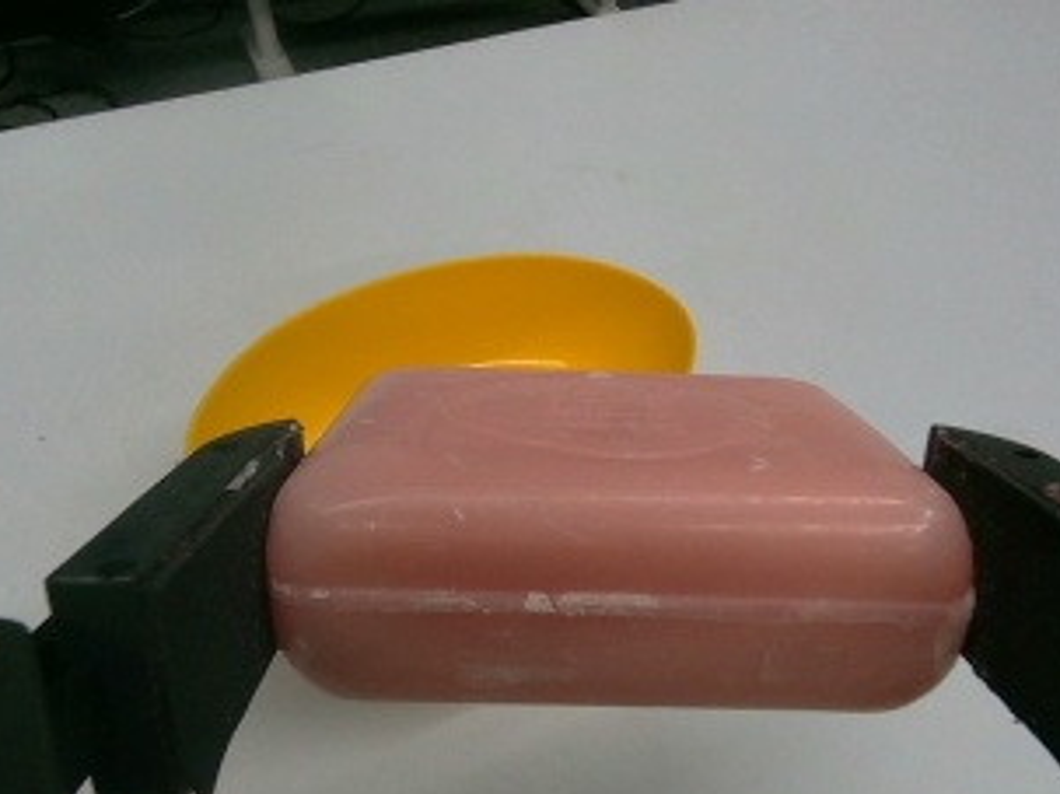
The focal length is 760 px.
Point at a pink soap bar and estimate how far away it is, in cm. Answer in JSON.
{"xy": [564, 536], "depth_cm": 7.5}
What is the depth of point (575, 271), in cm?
21.2
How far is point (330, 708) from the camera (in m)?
0.192
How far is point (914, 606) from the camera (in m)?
0.076
